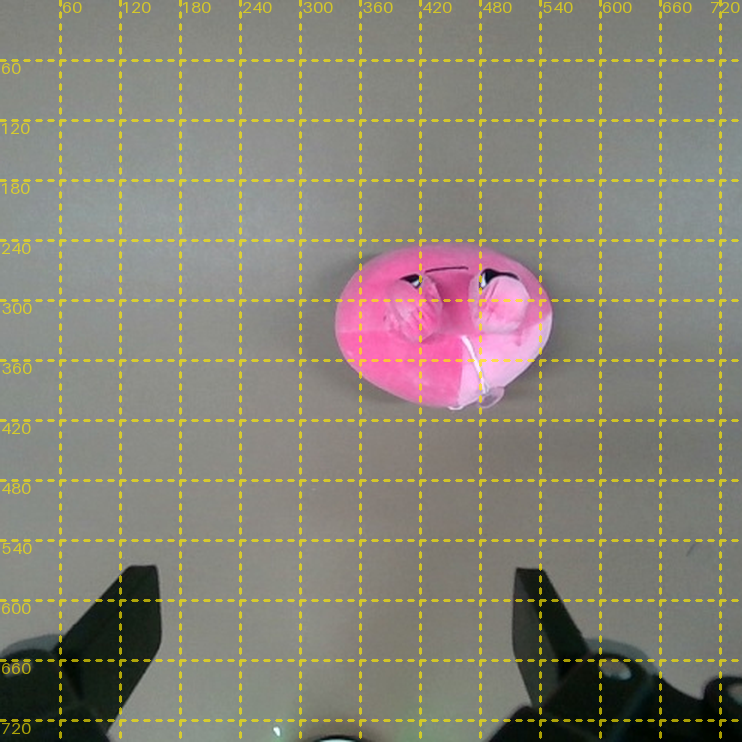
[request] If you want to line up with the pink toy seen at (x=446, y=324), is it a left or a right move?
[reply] Right.
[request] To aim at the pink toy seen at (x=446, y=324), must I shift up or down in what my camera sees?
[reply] Up.
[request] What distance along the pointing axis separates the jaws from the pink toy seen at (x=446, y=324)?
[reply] About 12.3 inches.
